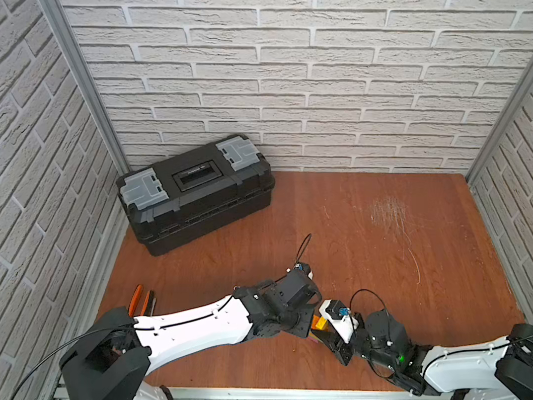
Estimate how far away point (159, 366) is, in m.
0.483
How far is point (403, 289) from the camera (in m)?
0.973
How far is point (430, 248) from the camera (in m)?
1.062
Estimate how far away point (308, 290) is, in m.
0.650
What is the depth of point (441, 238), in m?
1.086
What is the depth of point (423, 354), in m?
0.665
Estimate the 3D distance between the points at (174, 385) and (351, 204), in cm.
71.6
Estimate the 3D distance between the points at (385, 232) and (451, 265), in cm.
20.0
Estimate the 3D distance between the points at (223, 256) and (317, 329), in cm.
36.2
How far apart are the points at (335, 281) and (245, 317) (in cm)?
46.6
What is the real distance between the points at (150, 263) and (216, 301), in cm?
51.8
